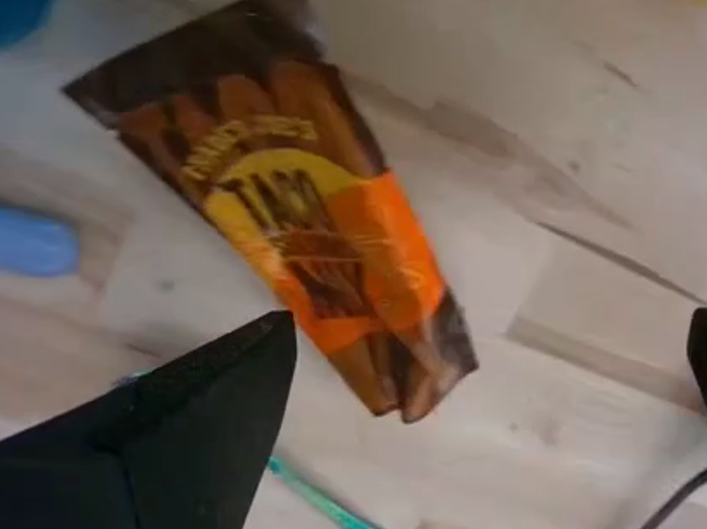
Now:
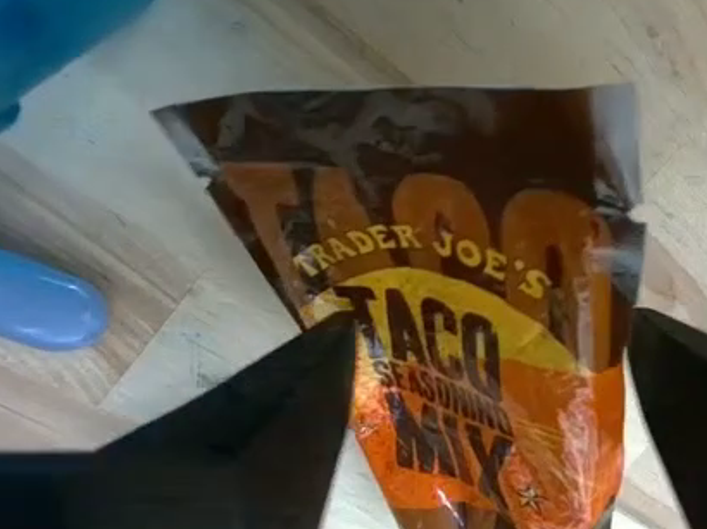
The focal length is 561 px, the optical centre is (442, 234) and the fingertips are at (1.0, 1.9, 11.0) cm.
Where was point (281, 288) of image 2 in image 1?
[188, 197]
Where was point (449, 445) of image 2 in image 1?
[339, 288]
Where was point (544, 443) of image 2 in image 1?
[373, 252]
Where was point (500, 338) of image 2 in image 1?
[314, 180]
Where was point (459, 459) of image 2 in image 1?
[349, 297]
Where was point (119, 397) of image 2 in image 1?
[106, 310]
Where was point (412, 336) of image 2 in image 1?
[280, 206]
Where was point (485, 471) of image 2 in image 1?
[361, 296]
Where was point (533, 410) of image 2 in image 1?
[356, 229]
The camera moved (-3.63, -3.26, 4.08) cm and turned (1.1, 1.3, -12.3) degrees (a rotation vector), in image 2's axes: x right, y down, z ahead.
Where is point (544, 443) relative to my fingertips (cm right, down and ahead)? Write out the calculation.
Same point in image 1: (373, 252)
Lens distortion: small
With the camera's turn undone = (373, 252) rotated by (-1.1, -1.3, 12.3) degrees = (357, 246)
Disparity in y = 246 - 443 = -197 px
Pixels from centre = 246 - 234 = 12 px
Depth = (focal length * move down - pixels from centre * move ahead) / disparity = (561 * (-3.26) - 12 * 4.08) / (-197) = (-1828.86 - 48.96) / (-197) = -1877.82 / (-197) = 9.5 cm
Right of the camera = (x - centre x) * depth / focal length = (544 - 442) * 9.5 / 561 = 1.7 cm
Down from the camera = (y - centre y) * depth / focal length = (443 - 234) * 9.5 / 561 = 3.5 cm
From the fingertips = (right, down, depth) - fingertips = (1.7, 3.5, 9.5) - (1.0, 1.9, 11.0) = (0.7, 1.6, -1.5) cm
Between the fingers? maybe
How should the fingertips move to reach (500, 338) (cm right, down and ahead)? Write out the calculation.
Same point in image 1: (314, 180)
Lens distortion: small
With the camera's turn undone = (314, 180) rotated by (-1.1, -1.3, 12.3) degrees = (314, 163)
Disparity in x = 314 - 500 = -186 px
Pixels from centre = 314 - 442 = -128 px
Depth = (focal length * move right - pixels from centre * move ahead) / disparity = (561 * (-3.63) - (-128) * 4.08) / (-186) = (-2036.43 - (-522.24)) / (-186) = -1514.19 / (-186) = 8.1 cm
Right of the camera = (x - centre x) * depth / focal length = (500 - 442) * 8.1 / 561 = 0.8 cm
Down from the camera = (y - centre y) * depth / focal length = (338 - 234) * 8.1 / 561 = 1.5 cm
From the fingertips = (right, down, depth) - fingertips = (0.8, 1.5, 8.1) - (1.0, 1.9, 11.0) = (-0.2, -0.4, -2.9) cm
Between the fingers? maybe
